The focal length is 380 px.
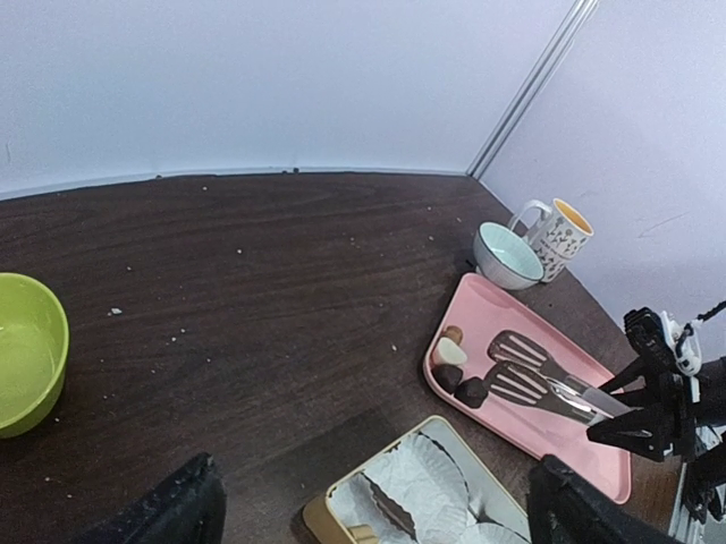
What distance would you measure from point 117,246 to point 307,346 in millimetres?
201

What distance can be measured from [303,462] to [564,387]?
23.0 centimetres

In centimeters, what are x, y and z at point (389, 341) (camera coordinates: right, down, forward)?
(1.6, 5.7, 36.7)

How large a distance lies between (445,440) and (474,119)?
0.66 metres

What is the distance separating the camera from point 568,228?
0.53 m

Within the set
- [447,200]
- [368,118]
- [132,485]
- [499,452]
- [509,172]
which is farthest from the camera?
[509,172]

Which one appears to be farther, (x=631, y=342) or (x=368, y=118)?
(x=368, y=118)

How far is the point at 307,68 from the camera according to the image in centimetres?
42.5

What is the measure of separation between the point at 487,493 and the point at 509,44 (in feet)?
2.38

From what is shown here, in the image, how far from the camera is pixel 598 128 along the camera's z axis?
0.65m

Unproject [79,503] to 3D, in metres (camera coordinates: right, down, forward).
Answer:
(-0.177, 0.133, 0.157)

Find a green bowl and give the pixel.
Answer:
(23,351)

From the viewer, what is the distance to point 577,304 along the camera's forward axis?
24.22 inches

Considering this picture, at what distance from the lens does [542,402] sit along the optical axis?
29.9cm

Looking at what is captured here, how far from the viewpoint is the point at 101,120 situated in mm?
307

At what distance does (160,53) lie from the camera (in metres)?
0.30

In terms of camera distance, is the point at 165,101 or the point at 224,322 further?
the point at 165,101

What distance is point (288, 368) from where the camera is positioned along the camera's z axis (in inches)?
11.74
